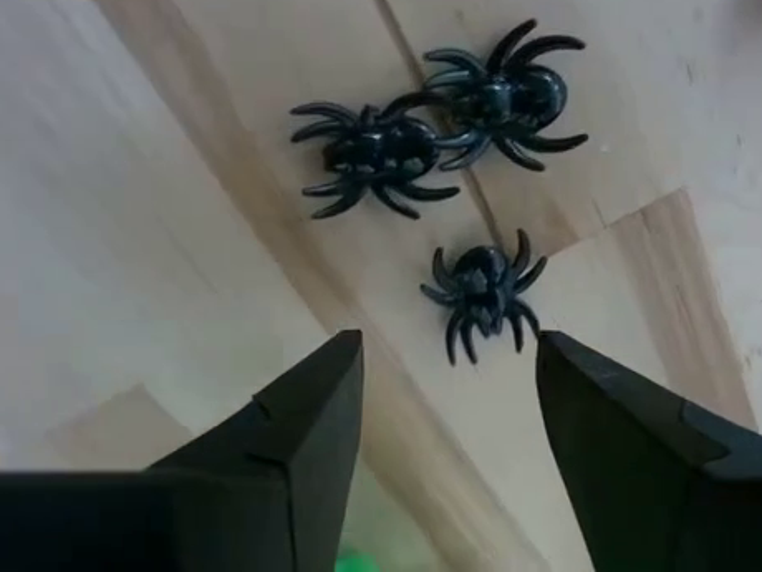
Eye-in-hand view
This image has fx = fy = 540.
how do i move the hand so it points straight at the tiny black spider at <380, 151>, left/right and up/down
Report lengths in m. Leave out the unit. Positive means left and up.
0.017, 0.040
Looking down the gripper's axis, how far ahead of the tips is the tiny black spider at <380, 151>? Report lengths in m. Leave out the unit.
0.012
